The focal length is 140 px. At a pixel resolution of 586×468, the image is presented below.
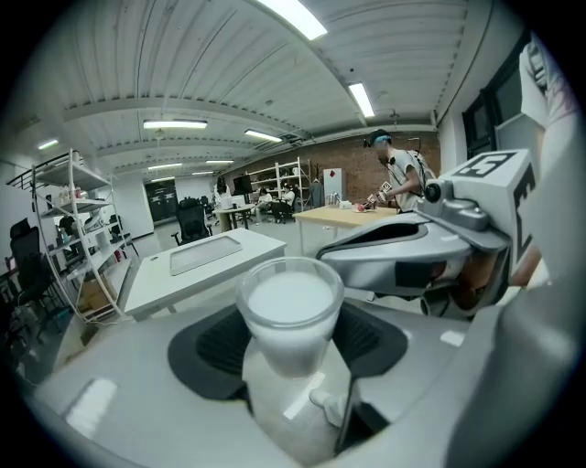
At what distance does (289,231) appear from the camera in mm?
2916

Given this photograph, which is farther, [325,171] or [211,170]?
[211,170]

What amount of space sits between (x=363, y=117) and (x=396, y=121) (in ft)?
2.354

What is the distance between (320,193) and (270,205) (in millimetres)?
1368

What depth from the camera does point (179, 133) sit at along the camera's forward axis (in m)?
2.112

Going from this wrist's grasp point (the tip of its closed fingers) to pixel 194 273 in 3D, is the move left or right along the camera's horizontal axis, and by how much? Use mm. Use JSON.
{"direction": "left", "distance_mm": 360}

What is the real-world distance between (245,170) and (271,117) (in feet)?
10.269

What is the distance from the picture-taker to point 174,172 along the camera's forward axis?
411.8cm

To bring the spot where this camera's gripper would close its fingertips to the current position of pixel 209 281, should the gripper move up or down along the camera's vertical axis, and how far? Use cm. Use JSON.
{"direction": "down", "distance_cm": 11.1}

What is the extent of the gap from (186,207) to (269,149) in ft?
10.771

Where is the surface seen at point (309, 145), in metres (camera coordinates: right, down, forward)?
(0.503, -2.535, 3.569)

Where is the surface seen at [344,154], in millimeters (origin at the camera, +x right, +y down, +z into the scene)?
(1336, -2040, 3123)

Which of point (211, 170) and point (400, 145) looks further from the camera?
point (211, 170)

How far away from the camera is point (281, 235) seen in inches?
108.64

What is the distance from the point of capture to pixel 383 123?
88.98 inches

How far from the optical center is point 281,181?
4.267m

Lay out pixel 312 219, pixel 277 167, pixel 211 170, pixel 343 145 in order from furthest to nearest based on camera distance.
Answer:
pixel 211 170
pixel 277 167
pixel 343 145
pixel 312 219

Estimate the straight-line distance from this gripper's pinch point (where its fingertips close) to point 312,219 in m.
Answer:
1.084

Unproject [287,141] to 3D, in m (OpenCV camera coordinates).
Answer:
(-0.154, -2.640, 3.506)

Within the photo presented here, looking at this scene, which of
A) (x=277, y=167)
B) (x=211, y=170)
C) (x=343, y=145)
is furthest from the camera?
(x=211, y=170)

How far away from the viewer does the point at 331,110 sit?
2115mm

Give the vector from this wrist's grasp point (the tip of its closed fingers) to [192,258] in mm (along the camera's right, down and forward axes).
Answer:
(-440, 55, 408)

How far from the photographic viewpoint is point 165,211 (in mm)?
4263

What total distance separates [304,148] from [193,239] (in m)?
3.702

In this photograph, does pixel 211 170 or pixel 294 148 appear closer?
pixel 294 148

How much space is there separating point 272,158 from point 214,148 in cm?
194.7

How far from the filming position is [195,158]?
399.4 cm
